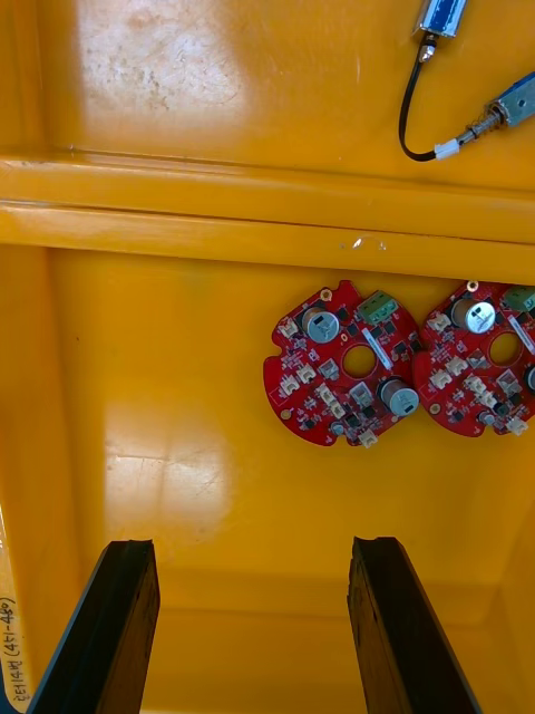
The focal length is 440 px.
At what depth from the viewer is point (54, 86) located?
0.670 feet

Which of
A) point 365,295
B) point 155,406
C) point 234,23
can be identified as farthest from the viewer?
point 155,406

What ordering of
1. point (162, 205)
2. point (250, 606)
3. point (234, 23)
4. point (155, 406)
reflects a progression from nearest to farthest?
point (162, 205)
point (234, 23)
point (155, 406)
point (250, 606)

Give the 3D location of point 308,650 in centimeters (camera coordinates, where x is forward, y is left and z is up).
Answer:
(30.3, -3.6, -21.3)

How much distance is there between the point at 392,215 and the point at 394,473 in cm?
17.7

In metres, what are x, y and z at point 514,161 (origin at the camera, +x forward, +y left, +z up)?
(0.212, -0.126, 0.091)

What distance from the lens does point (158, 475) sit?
279 mm

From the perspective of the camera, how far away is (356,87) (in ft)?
0.66

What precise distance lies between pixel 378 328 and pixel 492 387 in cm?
7.3

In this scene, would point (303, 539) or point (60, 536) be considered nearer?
point (60, 536)

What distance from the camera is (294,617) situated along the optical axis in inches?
12.61

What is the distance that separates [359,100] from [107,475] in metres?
0.26

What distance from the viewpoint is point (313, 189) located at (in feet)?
0.52

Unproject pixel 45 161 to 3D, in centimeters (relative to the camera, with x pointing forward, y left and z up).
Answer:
(15.5, 7.6, 6.6)

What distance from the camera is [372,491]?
0.28 meters

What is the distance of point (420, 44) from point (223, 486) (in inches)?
10.21

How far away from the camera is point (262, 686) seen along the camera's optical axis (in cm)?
28.3

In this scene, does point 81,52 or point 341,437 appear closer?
point 81,52

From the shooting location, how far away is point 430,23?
0.18 metres

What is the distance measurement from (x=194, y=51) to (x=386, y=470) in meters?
0.25

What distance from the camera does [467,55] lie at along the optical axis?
0.20 meters

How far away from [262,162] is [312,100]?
3.6 centimetres

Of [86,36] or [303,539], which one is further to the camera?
[303,539]
